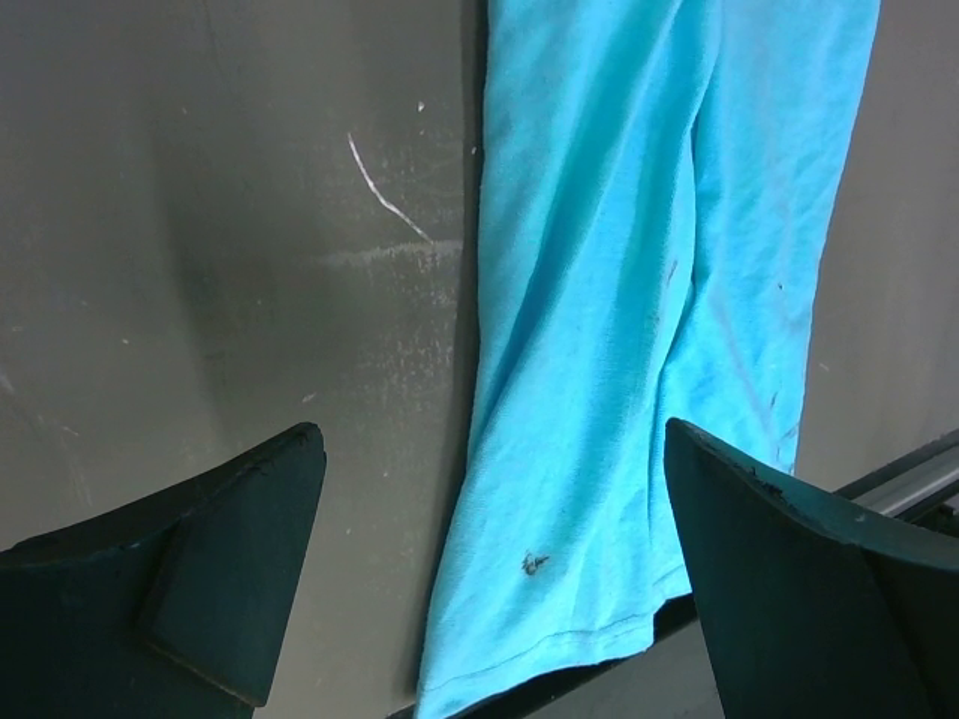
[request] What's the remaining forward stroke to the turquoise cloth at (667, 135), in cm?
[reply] 10.1cm along the approach axis.
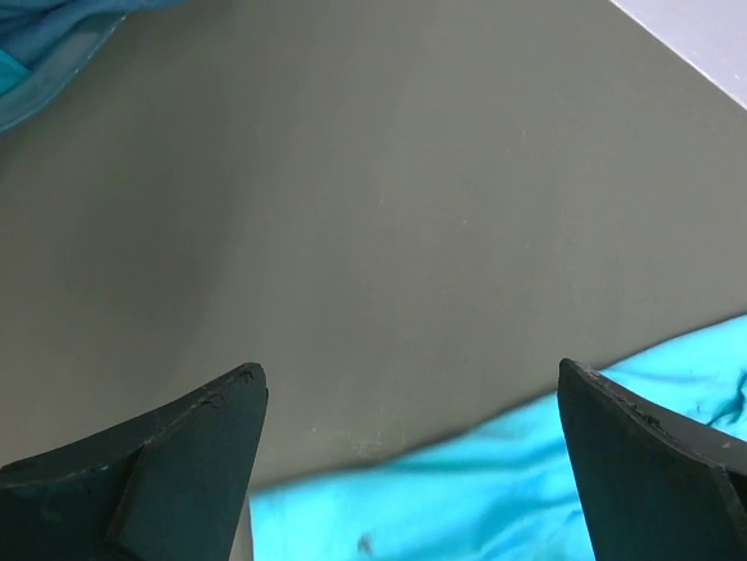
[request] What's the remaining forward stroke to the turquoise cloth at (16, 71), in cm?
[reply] 11.7cm along the approach axis.
